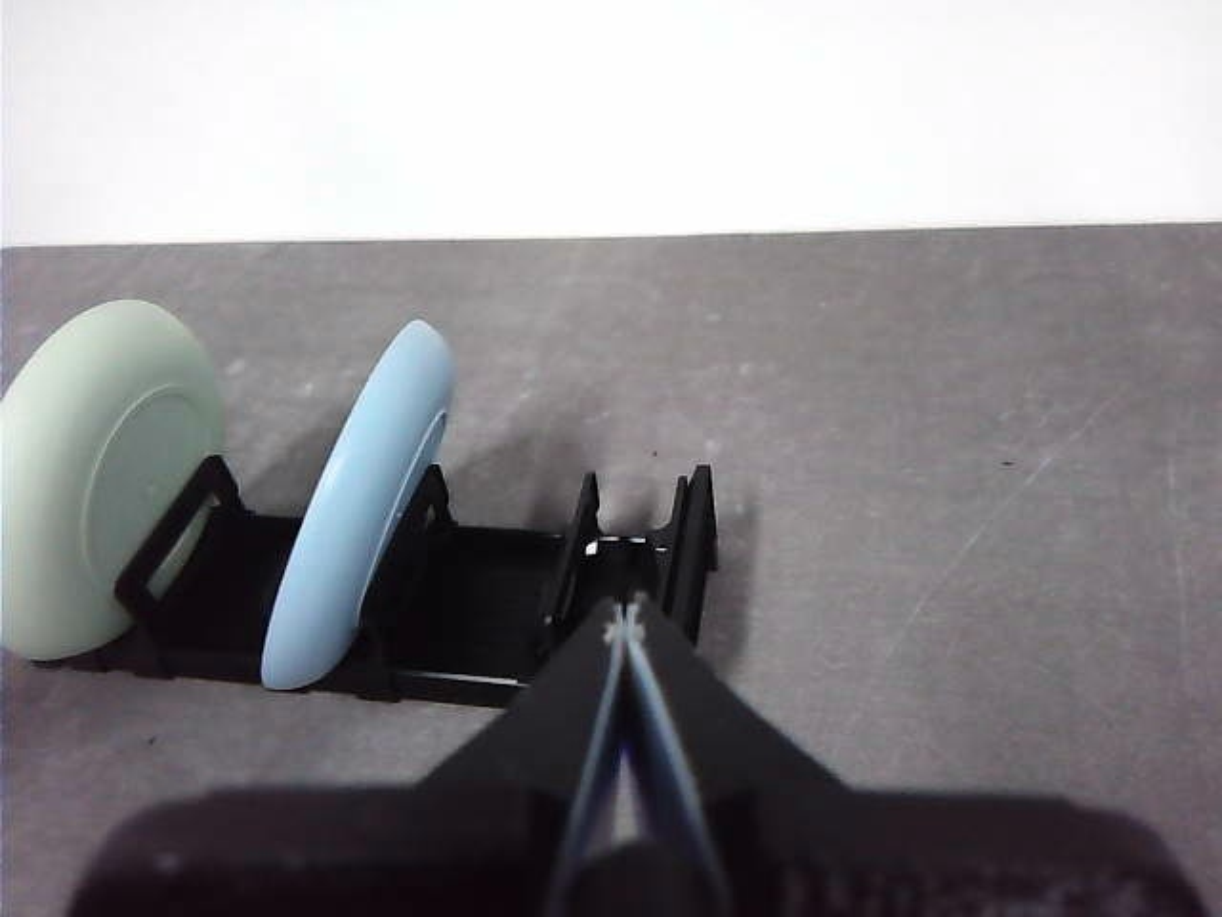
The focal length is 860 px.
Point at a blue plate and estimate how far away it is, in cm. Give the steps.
Position in the image: (392, 430)
Endpoints: (279, 689), (436, 333)
Span in the image = √((436 − 279)² + (689 − 333)²) = 389 px
Physical span ≈ 18.3 cm
Distance = focal length × physical span ÷ span in the image = 860 × 18.3 ÷ 389 = 40.5 cm
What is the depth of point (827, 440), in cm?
58.2
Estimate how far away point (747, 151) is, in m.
0.741
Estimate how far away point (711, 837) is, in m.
0.073
